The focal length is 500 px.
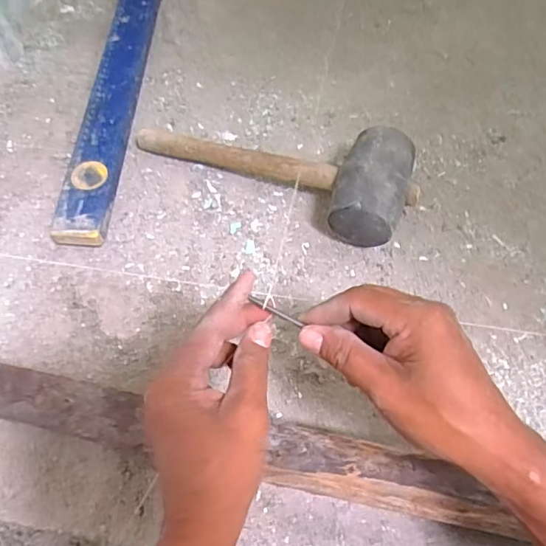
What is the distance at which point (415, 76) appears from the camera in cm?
63.0

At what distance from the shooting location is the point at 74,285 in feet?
1.635

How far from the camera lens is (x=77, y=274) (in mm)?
505

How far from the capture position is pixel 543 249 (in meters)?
0.515

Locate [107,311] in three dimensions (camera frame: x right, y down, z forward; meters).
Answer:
(-0.160, 0.038, 0.485)

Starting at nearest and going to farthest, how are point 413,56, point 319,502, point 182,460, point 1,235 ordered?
1. point 182,460
2. point 319,502
3. point 1,235
4. point 413,56

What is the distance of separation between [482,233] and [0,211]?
20.27 inches

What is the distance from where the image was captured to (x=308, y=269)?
1.659 feet

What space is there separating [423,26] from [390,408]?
1.884ft

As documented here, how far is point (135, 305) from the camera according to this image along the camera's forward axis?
0.489 meters

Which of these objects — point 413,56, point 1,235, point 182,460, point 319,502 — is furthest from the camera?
point 413,56

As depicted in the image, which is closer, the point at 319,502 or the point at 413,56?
the point at 319,502

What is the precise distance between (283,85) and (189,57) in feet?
0.431

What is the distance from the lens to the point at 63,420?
16.04 inches

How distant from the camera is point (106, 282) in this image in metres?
0.499

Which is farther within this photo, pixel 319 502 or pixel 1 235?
pixel 1 235

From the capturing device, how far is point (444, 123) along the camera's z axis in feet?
1.954

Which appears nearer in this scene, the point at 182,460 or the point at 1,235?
the point at 182,460

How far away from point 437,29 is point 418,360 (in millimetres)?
554

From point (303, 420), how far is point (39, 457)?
22.6 centimetres

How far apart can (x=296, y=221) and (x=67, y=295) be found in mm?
243

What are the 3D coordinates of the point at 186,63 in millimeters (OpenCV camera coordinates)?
(-112, -269, 645)

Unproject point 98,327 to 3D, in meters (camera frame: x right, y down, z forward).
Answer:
(-0.167, 0.052, 0.479)
